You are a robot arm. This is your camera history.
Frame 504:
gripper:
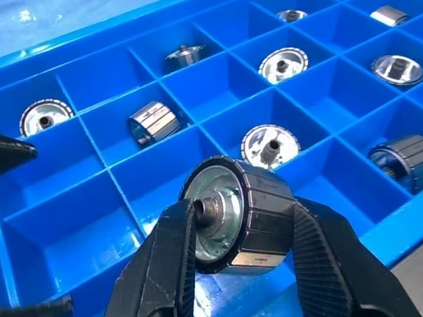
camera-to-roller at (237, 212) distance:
3.7 in
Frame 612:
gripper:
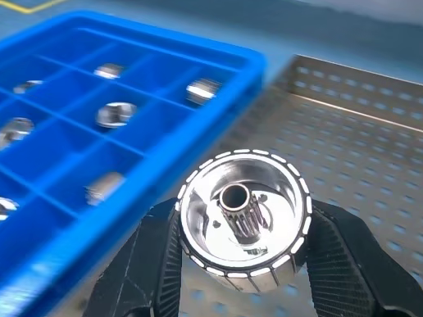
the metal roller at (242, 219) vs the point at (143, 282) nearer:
the point at (143, 282)
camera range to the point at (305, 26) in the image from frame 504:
10.5 in
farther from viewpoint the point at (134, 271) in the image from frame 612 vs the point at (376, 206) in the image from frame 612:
the point at (376, 206) in the image from frame 612
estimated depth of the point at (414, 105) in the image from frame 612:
11.5 in
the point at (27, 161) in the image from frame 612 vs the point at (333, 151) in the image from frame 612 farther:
the point at (333, 151) in the image from frame 612
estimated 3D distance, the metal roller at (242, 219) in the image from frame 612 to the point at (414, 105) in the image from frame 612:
10.8 in
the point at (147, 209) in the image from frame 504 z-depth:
7.7 in
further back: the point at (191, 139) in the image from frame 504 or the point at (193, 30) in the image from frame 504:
the point at (193, 30) in the image from frame 504
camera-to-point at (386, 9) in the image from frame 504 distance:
10.4 in
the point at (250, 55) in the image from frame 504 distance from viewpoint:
9.9 in
